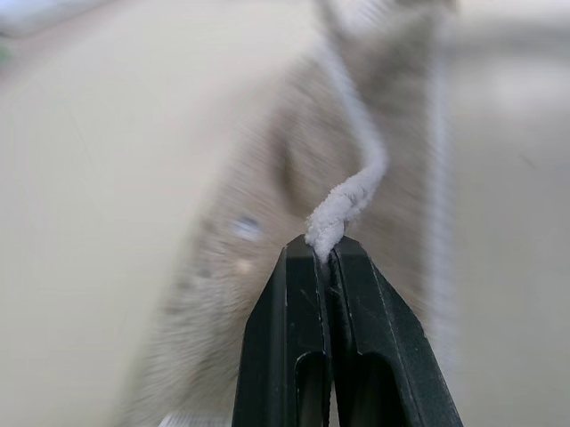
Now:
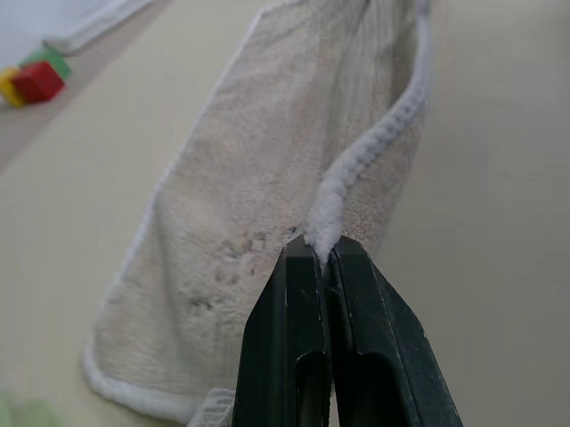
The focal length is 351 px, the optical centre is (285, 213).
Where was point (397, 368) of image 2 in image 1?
on the gripper
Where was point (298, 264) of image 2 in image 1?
on the gripper
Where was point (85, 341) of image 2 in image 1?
out of view
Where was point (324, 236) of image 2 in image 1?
moved
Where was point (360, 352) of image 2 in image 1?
on the gripper
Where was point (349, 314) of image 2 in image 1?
on the gripper
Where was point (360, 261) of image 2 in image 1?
on the gripper
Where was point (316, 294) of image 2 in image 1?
on the gripper
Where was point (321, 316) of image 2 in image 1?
on the gripper
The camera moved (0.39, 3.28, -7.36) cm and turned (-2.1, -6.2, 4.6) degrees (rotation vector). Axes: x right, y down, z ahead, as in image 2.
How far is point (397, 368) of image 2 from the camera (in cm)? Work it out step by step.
Same point in image 1: it moves with the camera, so can't triangulate
Depth ~ 5.7 cm
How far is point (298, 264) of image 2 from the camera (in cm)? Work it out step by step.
Same point in image 1: it moves with the camera, so can't triangulate
Depth ~ 7.3 cm
